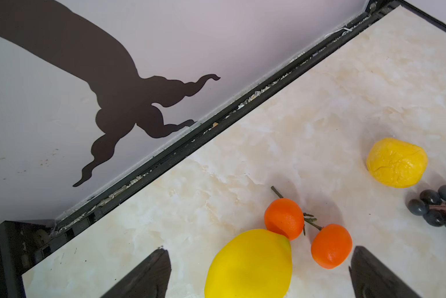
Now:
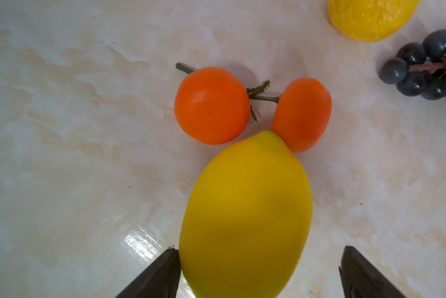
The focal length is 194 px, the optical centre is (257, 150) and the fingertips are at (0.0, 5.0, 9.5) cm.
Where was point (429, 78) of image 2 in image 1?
out of view
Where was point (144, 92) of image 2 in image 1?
[259, 200]
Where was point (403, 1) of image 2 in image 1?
[411, 173]
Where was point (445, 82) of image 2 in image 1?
out of view
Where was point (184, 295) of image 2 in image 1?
out of view
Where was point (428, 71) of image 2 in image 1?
[444, 211]
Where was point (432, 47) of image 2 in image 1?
[444, 195]
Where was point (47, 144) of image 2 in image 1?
[211, 221]
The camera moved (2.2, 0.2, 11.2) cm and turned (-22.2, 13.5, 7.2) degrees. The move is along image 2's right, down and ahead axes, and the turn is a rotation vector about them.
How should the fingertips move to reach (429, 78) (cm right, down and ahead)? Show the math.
Same point in image 1: out of view, so can't triangulate
Estimated depth ~ 14.8 cm
Right of the camera ~ 13.2 cm
Down from the camera ~ -5.1 cm
From the fingertips = (right, down, depth) - fingertips = (13.2, -5.1, 14.8) - (0.0, 5.0, 9.5) = (13.2, -10.1, 5.3) cm
Would the fingertips close on that exact spot? no
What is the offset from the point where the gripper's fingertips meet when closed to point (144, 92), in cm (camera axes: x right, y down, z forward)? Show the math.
Same point in image 1: (259, 200)
Lens distortion: small
Corrected for the turn = (259, 200) rotated by (22.2, -13.5, -7.2) degrees = (214, 126)
Disparity in x = 214 - 144 = 70 px
Pixels from centre = 214 - 257 = -43 px
Depth = (focal length * move right - pixels from centre * move ahead) / disparity = (194 * 2.2 - (-43) * 11.2) / 70 = (426.8 - (-481.6)) / 70 = 908.4 / 70 = 13.0 cm
Right of the camera ~ -7.6 cm
Down from the camera ~ -3.6 cm
From the fingertips = (right, down, depth) - fingertips = (-7.6, -3.6, 13.0) - (0.0, 5.0, 9.5) = (-7.6, -8.6, 3.5) cm
Would the fingertips close on that exact spot? no
